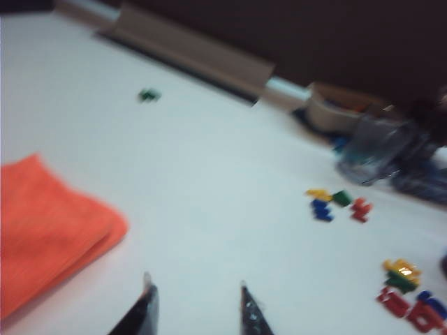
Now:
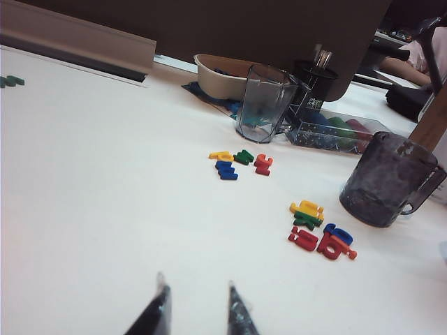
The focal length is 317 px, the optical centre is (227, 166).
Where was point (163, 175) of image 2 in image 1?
[262, 204]
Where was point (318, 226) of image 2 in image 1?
[411, 291]
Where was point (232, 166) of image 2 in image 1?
[328, 206]
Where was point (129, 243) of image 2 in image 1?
[228, 266]
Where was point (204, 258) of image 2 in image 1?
[291, 298]
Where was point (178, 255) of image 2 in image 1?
[268, 289]
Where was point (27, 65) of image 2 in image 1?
[162, 80]
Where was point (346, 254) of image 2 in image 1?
[440, 329]
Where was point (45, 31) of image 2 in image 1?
[179, 48]
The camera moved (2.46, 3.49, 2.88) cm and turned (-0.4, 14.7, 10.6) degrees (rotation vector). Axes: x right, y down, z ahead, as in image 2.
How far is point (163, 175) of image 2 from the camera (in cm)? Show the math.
Same point in image 1: (262, 204)
Lens distortion: small
With the camera's turn undone = (262, 204) rotated by (0.4, -14.7, -10.6) degrees = (187, 202)
Disparity in y = 202 - 175 = 27 px
Pixels from centre = 202 - 166 = 36 px
Depth = (focal length × move down - pixels from centre × move ahead) / disparity = (317 × 3.49 - 36 × 2.88) / 27 = (1106.33 - 103.68) / 27 = 1002.65 / 27 = 37.1 cm
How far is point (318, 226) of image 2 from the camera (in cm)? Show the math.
Same point in image 1: (411, 291)
Lens distortion: small
With the camera's turn undone = (411, 291) rotated by (0.4, -14.7, -10.6) degrees = (331, 250)
Disparity in y = 250 - 226 = 24 px
Pixels from centre = 250 - 166 = 84 px
Depth = (focal length × move down - pixels from centre × move ahead) / disparity = (317 × 3.49 - 84 × 2.88) / 24 = (1106.33 - 241.92) / 24 = 864.41 / 24 = 36.0 cm
